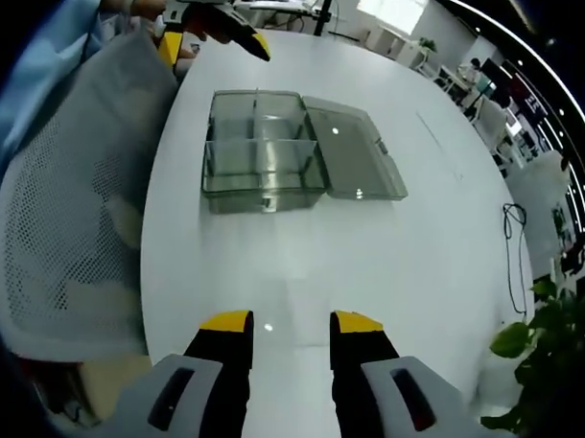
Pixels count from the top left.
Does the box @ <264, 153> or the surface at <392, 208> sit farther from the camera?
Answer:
the surface at <392, 208>
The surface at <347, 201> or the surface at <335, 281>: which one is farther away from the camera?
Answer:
the surface at <347, 201>
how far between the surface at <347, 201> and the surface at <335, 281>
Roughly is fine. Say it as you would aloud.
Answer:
ten centimetres
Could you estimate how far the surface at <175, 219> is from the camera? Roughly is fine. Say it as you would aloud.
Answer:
nineteen centimetres
